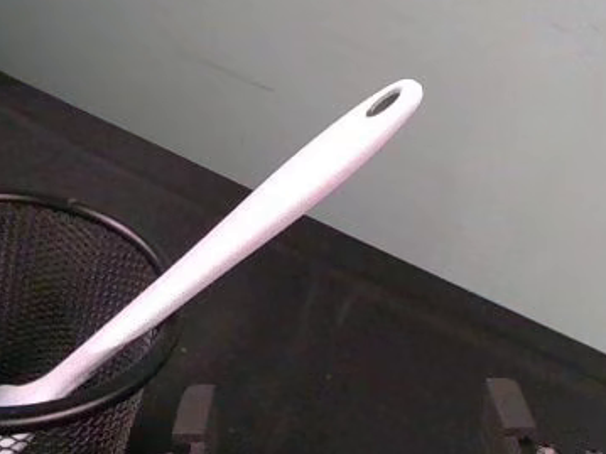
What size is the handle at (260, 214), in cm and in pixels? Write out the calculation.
Real size ≈ 13.4 cm
Endpoints: (41, 390), (420, 87)
Apparent size = √((420 − 41)² + (390 − 87)²) = 485 px
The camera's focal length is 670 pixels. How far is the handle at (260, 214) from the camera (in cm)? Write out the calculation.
Distance from the camera = focal length × real size / apparent size = 670 × 13.4 / 485 = 18.5 cm
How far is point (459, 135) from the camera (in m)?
0.715
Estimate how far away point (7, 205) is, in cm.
20.6
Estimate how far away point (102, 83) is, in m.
0.830
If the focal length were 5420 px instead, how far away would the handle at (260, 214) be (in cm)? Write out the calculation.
Distance from the camera = focal length × real size / apparent size = 5420 × 13.4 / 485 = 149.7 cm
